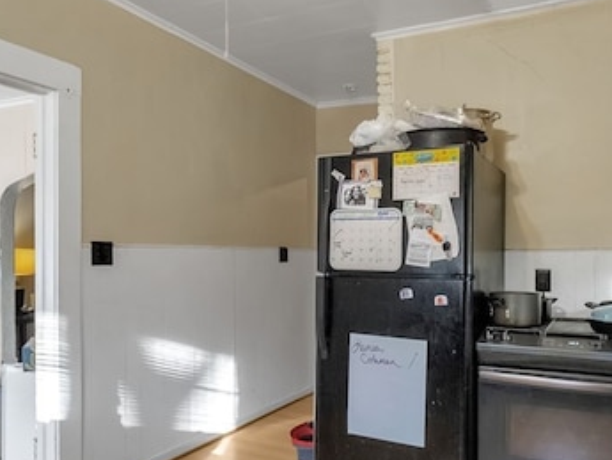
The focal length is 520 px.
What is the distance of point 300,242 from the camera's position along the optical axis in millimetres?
4428

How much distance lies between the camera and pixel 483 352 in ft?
6.80

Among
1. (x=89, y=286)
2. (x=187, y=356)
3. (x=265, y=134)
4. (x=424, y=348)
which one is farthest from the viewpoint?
(x=265, y=134)

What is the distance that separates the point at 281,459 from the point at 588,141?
2.46m

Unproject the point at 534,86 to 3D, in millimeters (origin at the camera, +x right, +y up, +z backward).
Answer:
(1207, 752, -2707)

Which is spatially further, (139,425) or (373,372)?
(139,425)

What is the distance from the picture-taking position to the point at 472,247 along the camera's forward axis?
2.12 meters

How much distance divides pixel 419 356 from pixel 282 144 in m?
2.46

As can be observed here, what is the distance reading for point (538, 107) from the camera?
269 cm

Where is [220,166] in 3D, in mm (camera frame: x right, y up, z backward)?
(-554, 414, -3557)

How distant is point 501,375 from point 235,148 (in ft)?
7.81

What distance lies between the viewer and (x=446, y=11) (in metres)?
2.86

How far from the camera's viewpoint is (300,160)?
444 centimetres

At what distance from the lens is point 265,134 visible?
13.1 ft

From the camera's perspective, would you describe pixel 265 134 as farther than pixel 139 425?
Yes

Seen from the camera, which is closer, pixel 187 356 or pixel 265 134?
pixel 187 356

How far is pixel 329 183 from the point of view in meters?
2.42

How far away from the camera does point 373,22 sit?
3.05m

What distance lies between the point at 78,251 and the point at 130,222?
36 cm

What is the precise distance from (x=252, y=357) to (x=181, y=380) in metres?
0.69

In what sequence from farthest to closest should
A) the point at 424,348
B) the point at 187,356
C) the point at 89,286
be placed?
the point at 187,356
the point at 89,286
the point at 424,348

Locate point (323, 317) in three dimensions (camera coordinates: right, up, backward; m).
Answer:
(0.09, -0.41, -2.40)

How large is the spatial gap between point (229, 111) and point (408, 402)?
2.34 meters
